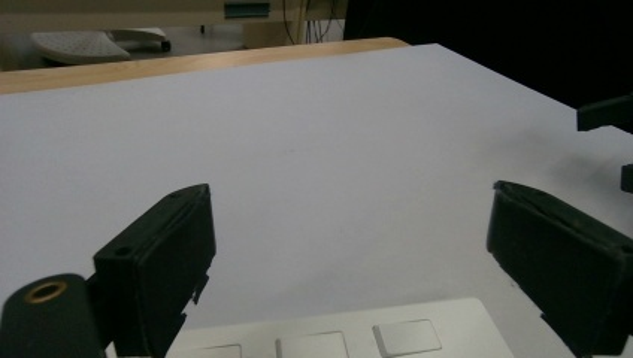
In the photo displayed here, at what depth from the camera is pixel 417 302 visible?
188mm

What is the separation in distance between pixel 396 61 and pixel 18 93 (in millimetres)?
448

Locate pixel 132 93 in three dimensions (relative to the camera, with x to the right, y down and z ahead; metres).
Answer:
(-0.180, -0.084, 0.314)

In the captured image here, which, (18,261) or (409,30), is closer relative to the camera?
(18,261)

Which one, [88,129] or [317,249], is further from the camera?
[88,129]

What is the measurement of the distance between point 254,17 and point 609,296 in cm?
155.5

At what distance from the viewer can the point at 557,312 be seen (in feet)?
0.235

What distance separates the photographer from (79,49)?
4.673 ft

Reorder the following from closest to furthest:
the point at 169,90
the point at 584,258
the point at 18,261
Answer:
the point at 584,258 < the point at 18,261 < the point at 169,90

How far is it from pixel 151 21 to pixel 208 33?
0.935 metres

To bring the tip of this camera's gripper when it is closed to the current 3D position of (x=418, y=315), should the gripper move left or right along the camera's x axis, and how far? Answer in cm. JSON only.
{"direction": "right", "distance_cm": 4.0}

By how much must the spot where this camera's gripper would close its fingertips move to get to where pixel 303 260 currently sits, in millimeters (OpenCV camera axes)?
(-18, 42, 85)

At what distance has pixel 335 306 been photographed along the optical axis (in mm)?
179

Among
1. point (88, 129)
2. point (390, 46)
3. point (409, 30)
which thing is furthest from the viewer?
point (409, 30)

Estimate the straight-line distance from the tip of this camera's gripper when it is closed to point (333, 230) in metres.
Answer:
0.111

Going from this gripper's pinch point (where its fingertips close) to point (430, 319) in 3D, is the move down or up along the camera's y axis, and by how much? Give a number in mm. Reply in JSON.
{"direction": "down", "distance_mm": 60}

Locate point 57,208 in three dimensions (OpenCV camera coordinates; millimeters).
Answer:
(-163, 18, 202)

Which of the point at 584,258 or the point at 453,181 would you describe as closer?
the point at 584,258

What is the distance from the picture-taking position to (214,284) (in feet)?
0.585

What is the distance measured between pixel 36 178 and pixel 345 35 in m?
1.401

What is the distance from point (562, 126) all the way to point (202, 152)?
42.6 centimetres

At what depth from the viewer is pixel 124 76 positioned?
1.209 feet

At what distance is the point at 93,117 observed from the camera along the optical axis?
0.277m

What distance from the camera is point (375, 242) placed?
218 mm

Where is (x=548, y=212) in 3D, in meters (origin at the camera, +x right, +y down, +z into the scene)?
(0.054, 0.008, 0.075)

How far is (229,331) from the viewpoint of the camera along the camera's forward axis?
0.449 ft

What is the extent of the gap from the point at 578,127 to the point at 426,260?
22.6 cm
